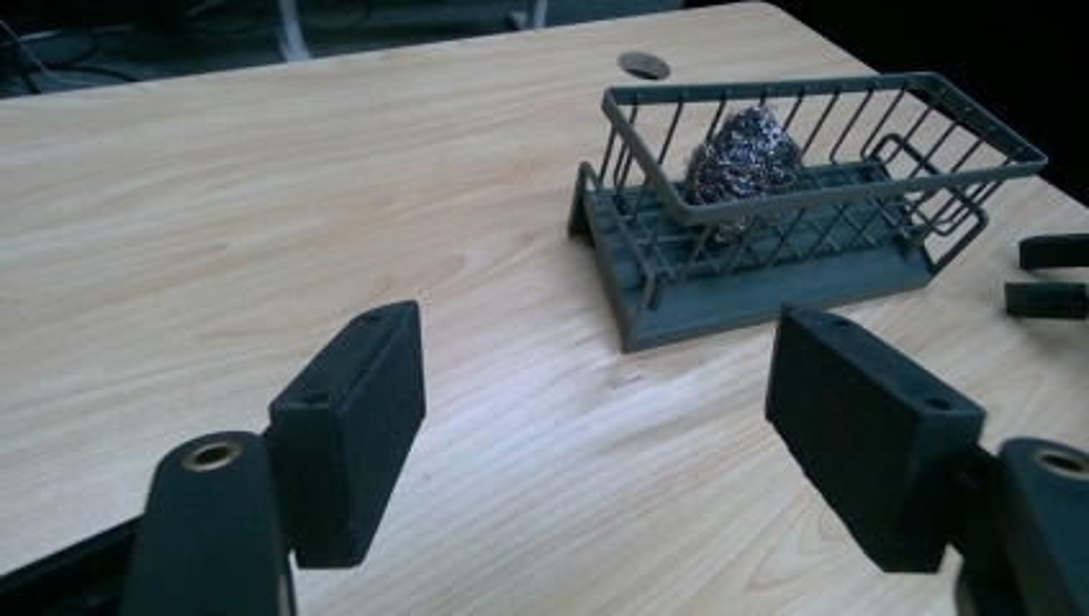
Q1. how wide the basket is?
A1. Somewhere near 13.3 cm.

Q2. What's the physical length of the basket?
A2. Estimated 25.5 cm.

